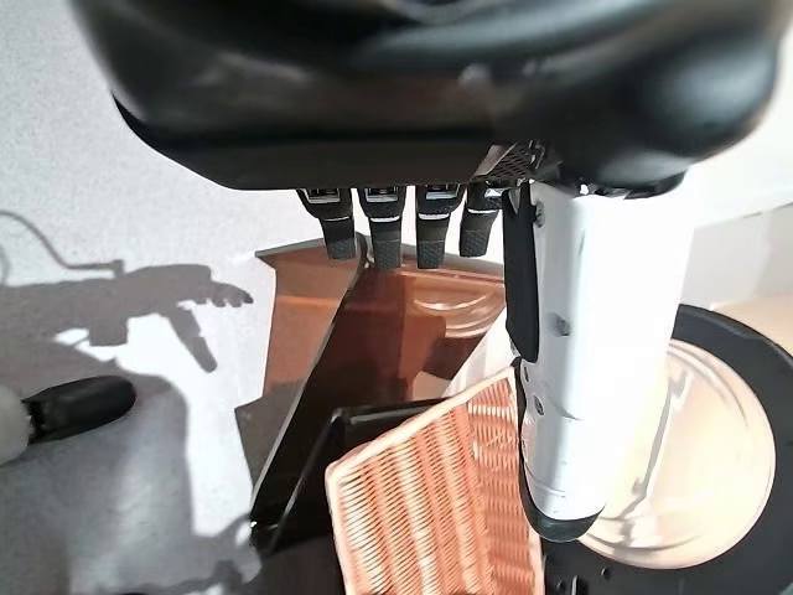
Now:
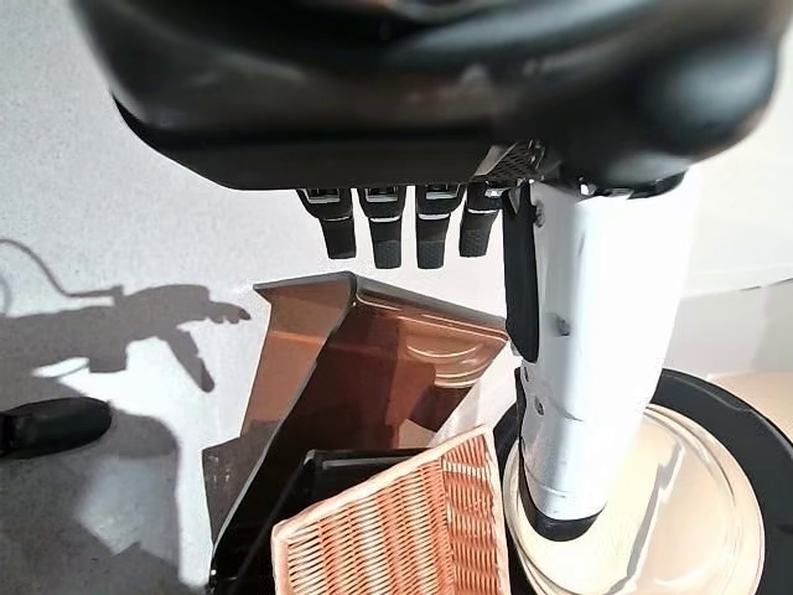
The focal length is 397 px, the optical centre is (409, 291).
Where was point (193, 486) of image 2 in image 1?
[223, 450]
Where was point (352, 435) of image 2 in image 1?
[371, 389]
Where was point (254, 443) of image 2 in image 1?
[277, 403]
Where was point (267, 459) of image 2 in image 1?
[292, 418]
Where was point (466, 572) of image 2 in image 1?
[494, 501]
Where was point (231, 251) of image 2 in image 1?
[227, 218]
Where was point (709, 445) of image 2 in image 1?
[717, 369]
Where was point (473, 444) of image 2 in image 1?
[498, 387]
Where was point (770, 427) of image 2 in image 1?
[778, 350]
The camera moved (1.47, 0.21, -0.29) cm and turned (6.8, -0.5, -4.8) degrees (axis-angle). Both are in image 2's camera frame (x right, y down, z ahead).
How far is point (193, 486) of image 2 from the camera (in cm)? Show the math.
In image 1: (223, 450)
Lens distortion: small
Corrected for the turn = (223, 450) rotated by (-6.8, 0.5, 4.8) degrees = (202, 489)
Parallax in x = 202 − 193 = 9 px, too small to triangulate
Estimated depth ≈ 55.6 cm
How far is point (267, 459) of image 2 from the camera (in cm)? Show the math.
In image 1: (292, 418)
Lens distortion: small
Corrected for the turn = (292, 418) rotated by (-6.8, 0.5, 4.8) degrees = (278, 461)
Parallax in x = 278 − 267 = 11 px
Pixels from centre = 278 − 409 = -131 px
Depth = (focal length × move right − pixels from centre × move ahead) ÷ parallax = (397 × 1.47 − (-131) × (-0.29)) ÷ 11 = (583.59 − 37.99) ÷ 11 = 545.6 ÷ 11 = 49.6 cm
